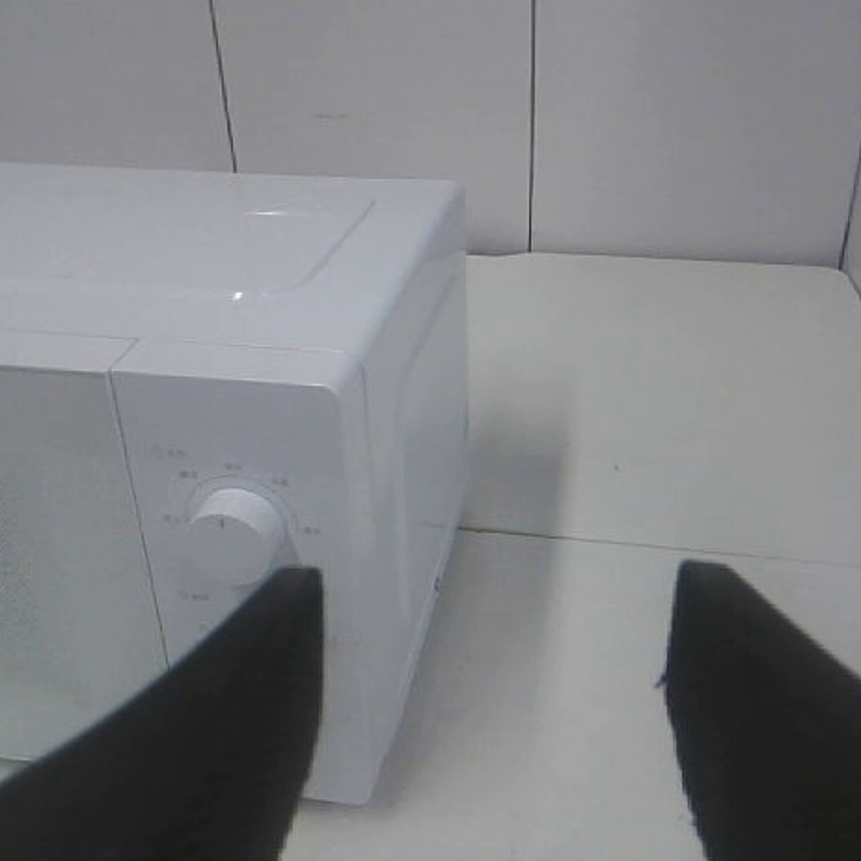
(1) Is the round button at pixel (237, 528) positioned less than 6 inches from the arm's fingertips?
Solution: Nope.
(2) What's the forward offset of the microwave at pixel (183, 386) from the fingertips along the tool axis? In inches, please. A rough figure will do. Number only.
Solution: 10
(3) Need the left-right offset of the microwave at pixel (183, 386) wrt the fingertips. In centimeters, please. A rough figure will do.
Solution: 12 to the left
